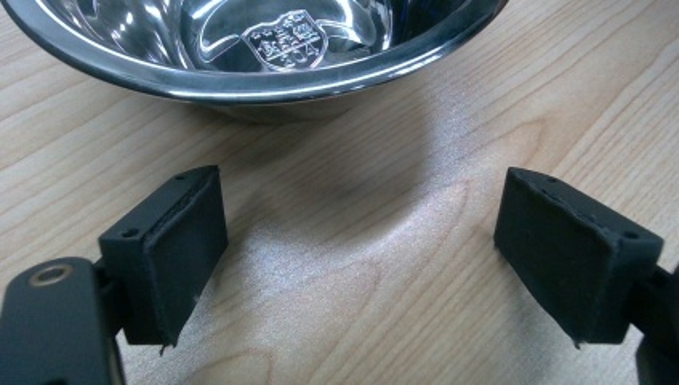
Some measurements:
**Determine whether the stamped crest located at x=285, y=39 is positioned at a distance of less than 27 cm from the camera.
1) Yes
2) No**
1) Yes

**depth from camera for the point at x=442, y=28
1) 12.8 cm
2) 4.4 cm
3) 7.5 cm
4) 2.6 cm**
3) 7.5 cm

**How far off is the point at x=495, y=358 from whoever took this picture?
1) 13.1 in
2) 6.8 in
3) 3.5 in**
3) 3.5 in

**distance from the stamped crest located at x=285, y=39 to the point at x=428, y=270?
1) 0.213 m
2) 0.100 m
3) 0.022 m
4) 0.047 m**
2) 0.100 m

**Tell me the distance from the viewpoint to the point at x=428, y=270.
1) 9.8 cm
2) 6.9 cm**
1) 9.8 cm

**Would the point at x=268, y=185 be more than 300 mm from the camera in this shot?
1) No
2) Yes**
1) No

